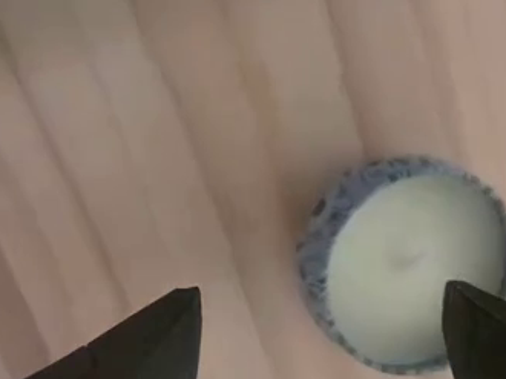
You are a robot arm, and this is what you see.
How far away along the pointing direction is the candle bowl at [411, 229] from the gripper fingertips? 0.034 metres
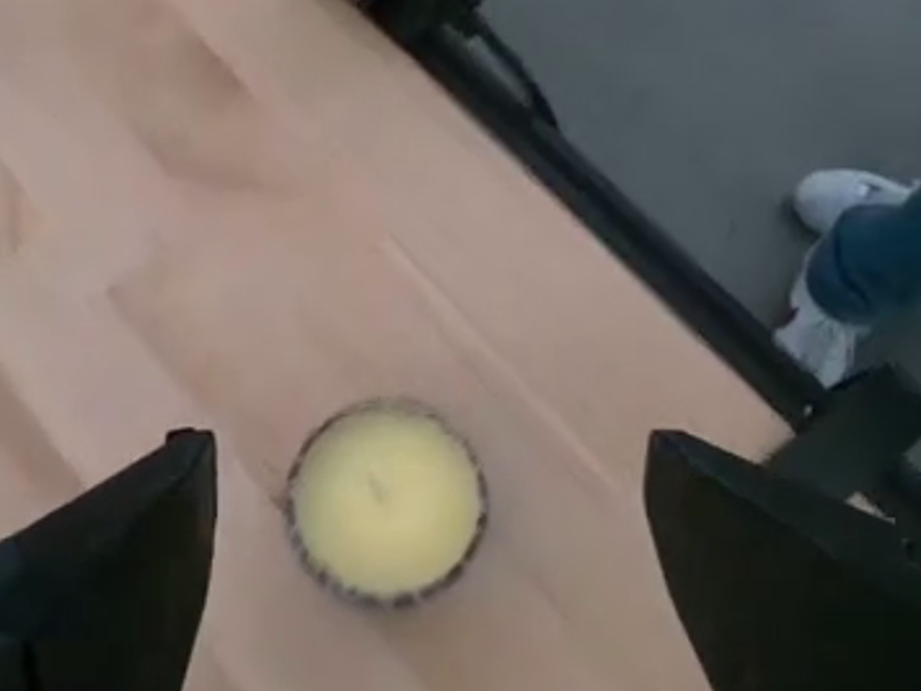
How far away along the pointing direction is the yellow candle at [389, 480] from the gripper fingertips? 0.125 metres
